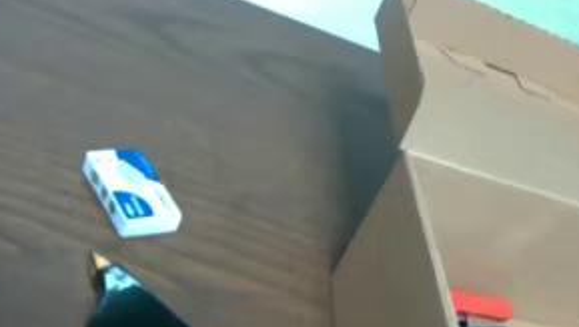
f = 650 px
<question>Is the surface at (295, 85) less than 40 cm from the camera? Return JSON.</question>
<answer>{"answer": false}</answer>
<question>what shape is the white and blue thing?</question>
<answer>it's a small rectangular block.</answer>
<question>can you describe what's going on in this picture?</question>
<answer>a small white and blue item lies on a dark wood-grain surface, with an open cardboard box over on the right. something red is partly visible inside the box, and a dark pointed gripper tip pokes in from the bottom left.</answer>
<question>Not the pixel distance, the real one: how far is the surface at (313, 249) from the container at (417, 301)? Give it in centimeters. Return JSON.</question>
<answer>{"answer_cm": 13.1}</answer>
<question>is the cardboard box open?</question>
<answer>yes, its flap is up and you can see inside.</answer>
